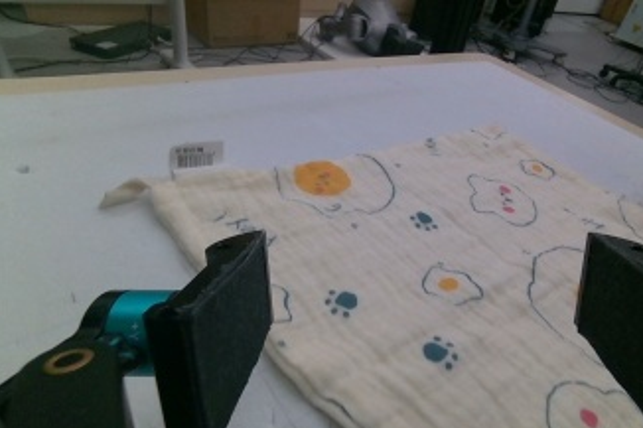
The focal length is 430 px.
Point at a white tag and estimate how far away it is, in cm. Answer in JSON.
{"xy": [196, 156], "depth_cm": 26.1}
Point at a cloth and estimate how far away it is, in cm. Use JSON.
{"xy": [427, 231], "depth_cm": 25.5}
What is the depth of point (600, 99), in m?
2.809
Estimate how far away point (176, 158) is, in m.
0.253
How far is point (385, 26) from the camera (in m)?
2.337
